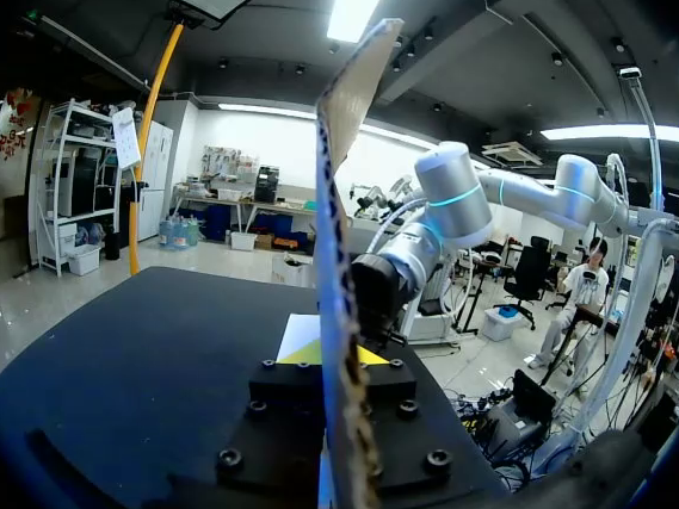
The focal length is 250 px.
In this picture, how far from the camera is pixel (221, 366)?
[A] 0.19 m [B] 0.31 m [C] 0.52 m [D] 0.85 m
B
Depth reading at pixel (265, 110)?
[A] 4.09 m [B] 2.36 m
A
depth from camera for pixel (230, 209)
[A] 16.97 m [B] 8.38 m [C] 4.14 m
C
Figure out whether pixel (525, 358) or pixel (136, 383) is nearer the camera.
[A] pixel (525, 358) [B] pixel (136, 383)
B
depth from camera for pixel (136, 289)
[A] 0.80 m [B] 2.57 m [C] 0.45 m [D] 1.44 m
C
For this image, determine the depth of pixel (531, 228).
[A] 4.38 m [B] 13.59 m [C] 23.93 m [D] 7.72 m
A
